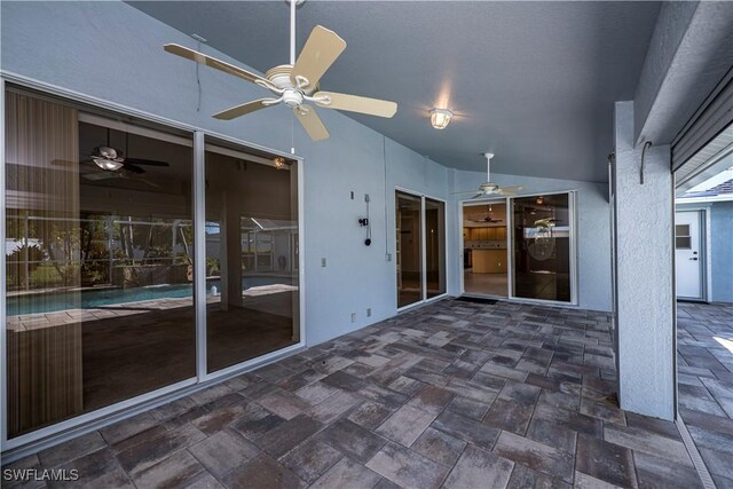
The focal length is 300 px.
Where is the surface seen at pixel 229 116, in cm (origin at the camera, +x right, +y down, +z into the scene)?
(-92, -86, 198)

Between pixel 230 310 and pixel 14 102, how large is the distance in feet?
12.4

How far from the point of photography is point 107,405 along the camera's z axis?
7.19ft

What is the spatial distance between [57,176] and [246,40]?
1.74 m

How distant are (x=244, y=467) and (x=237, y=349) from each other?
1.86 meters

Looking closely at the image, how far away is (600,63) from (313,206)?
9.44 ft

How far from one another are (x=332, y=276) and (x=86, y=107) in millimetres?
2730

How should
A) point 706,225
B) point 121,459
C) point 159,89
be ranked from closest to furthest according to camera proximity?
1. point 121,459
2. point 159,89
3. point 706,225

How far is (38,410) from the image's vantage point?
192 centimetres

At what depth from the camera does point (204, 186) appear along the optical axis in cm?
270

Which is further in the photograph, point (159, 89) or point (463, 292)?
point (463, 292)

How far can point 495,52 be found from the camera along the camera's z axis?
2.09 metres

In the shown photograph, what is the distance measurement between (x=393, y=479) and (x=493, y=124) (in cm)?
349

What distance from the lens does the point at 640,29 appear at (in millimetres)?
1646

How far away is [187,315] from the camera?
3982 mm

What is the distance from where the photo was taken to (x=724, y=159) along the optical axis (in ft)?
6.38

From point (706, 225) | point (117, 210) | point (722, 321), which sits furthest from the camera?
point (706, 225)

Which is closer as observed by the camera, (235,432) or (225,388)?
(235,432)

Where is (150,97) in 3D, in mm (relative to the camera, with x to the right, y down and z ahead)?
(-1710, -1161, 2344)

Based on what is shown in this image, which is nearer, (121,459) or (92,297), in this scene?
(121,459)

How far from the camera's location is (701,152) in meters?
1.79

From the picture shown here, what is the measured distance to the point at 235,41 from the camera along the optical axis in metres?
2.55

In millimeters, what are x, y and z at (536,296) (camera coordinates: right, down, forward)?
(3425, 1038, 5957)
